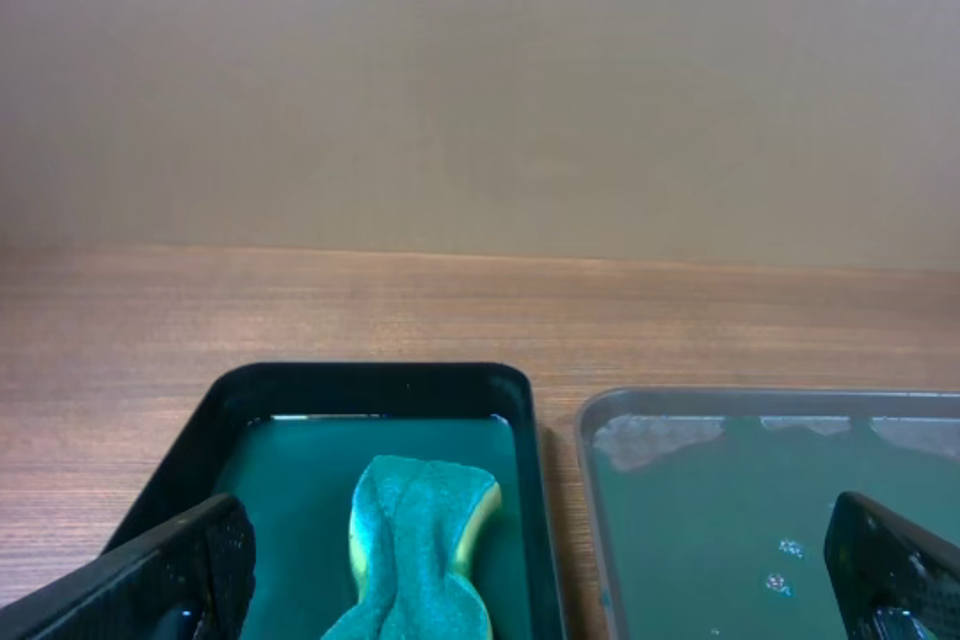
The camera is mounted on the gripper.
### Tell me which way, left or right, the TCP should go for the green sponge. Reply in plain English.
Measured against the claw, the green sponge lies left.

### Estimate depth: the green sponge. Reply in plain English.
The green sponge has a depth from the camera of 27.3 cm.

